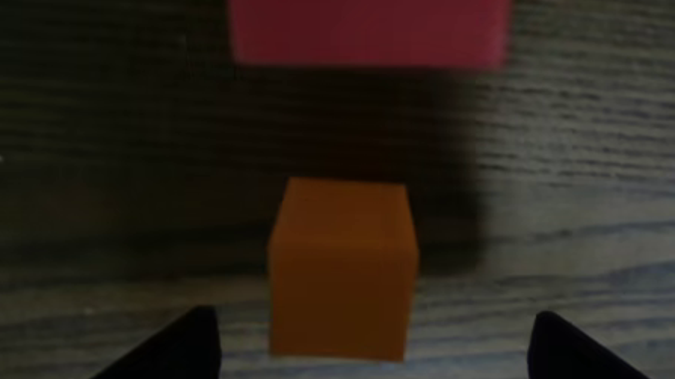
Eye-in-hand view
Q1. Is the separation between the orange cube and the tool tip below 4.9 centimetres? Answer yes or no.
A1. Yes.

